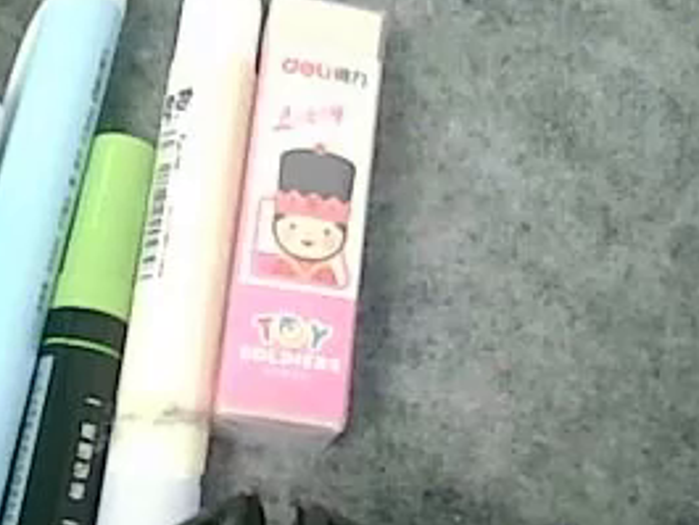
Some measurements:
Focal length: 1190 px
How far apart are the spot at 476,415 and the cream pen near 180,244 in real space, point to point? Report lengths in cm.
4.6 cm
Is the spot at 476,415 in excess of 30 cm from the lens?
no
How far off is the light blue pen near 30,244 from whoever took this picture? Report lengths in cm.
15.0 cm
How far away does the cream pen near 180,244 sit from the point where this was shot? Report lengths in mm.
151 mm
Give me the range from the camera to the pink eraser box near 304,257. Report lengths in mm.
151 mm
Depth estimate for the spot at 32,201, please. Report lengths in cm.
15.2 cm
